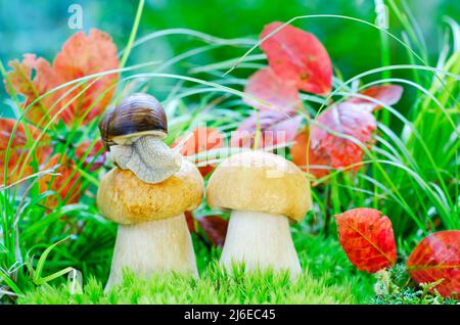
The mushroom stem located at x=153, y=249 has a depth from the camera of 46.2 cm.
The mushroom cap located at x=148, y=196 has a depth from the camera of 44.1 cm.
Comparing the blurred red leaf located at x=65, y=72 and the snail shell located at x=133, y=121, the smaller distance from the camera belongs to the snail shell.
